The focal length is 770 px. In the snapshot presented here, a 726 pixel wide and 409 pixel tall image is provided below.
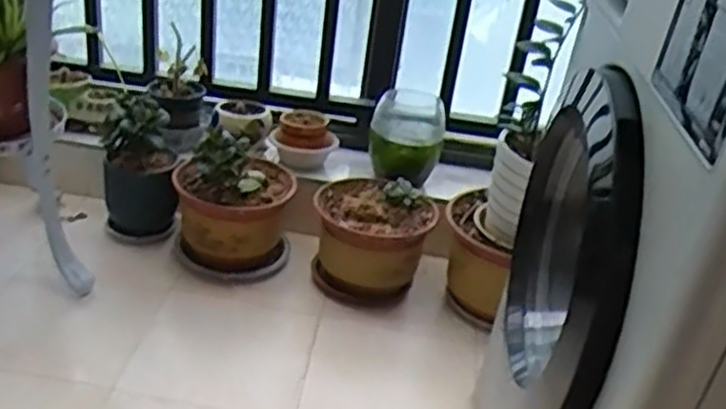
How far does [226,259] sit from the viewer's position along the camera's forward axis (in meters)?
1.402

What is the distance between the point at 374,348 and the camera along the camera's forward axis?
4.366ft

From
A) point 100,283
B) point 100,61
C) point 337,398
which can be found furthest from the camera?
point 100,61

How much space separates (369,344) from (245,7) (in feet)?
2.581

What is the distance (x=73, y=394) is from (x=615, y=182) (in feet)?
3.260

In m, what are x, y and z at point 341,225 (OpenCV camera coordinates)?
(-0.039, 0.038, 1.364)

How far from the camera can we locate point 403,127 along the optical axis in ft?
5.247

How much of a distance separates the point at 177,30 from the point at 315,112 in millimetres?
341

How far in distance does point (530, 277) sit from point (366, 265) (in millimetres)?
508

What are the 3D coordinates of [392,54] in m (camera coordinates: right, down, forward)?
(0.061, -0.320, 1.654)

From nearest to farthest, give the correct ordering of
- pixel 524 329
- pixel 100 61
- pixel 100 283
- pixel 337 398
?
pixel 524 329, pixel 337 398, pixel 100 283, pixel 100 61

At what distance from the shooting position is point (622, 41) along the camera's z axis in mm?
812

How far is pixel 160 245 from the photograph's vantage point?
1.485 metres

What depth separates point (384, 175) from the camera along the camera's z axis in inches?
61.53

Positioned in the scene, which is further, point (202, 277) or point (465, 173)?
point (465, 173)

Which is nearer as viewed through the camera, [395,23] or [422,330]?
[422,330]

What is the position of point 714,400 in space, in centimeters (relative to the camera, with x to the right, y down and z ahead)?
(25.6, 14.4, 57.7)

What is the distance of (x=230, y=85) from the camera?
5.507 feet

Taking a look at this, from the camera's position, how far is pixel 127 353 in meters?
1.263

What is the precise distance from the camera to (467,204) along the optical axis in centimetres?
143.7

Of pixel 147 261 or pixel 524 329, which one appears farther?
pixel 147 261

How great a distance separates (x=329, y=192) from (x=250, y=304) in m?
0.271

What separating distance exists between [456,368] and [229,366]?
38.4cm
